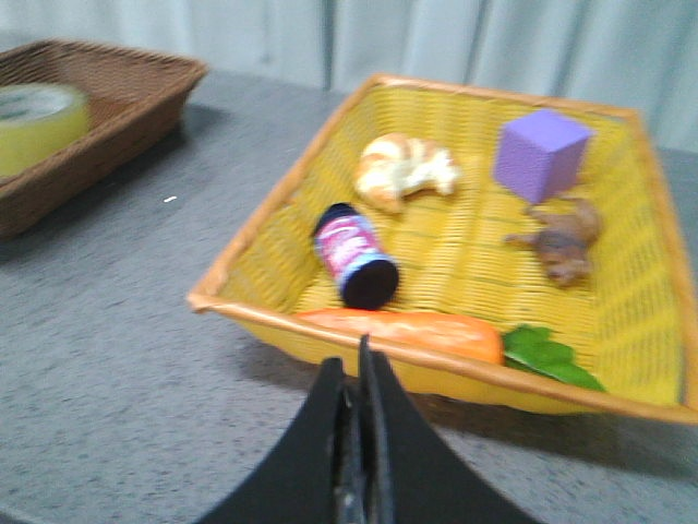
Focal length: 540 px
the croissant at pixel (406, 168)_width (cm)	9.4
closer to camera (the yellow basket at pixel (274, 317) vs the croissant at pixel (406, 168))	yellow basket
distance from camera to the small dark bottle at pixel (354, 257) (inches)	14.6
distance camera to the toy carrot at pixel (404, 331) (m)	0.335
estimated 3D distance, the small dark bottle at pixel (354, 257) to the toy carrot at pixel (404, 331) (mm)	65
